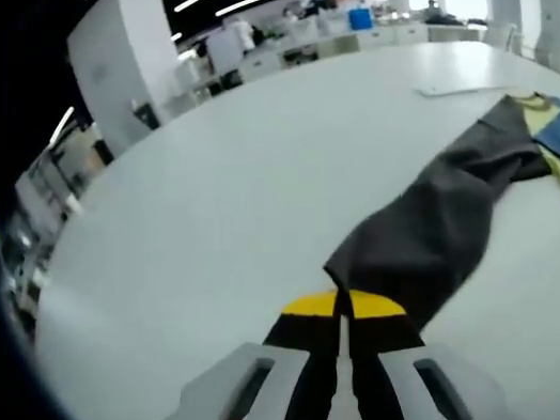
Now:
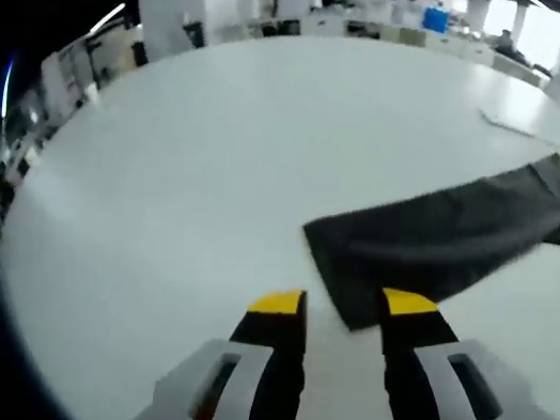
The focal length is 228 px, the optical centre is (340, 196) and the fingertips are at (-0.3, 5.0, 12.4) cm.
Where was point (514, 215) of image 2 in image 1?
[479, 170]
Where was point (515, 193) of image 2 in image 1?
[473, 151]
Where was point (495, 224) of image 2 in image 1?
[465, 186]
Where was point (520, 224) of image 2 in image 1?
[488, 176]
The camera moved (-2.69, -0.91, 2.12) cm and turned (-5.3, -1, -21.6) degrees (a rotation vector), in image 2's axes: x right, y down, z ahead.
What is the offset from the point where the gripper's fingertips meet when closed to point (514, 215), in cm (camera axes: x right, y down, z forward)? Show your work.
Match in image 1: (479, 170)
Lens distortion: too large to triangulate
Estimated depth ~ 18.0 cm
Right of the camera ~ 17.6 cm
Down from the camera ~ 1.9 cm
From the fingertips = (right, down, depth) - fingertips = (17.6, 1.9, 18.0) - (-0.3, 5.0, 12.4) = (17.9, -3.1, 5.6) cm
Between the fingers? no
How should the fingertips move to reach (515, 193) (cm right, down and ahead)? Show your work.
Match in image 1: (473, 151)
Lens distortion: too large to triangulate
Estimated depth ~ 20.2 cm
Right of the camera ~ 19.8 cm
Down from the camera ~ -0.3 cm
From the fingertips = (right, down, depth) - fingertips = (19.8, -0.3, 20.2) - (-0.3, 5.0, 12.4) = (20.1, -5.3, 7.8) cm
Between the fingers? no
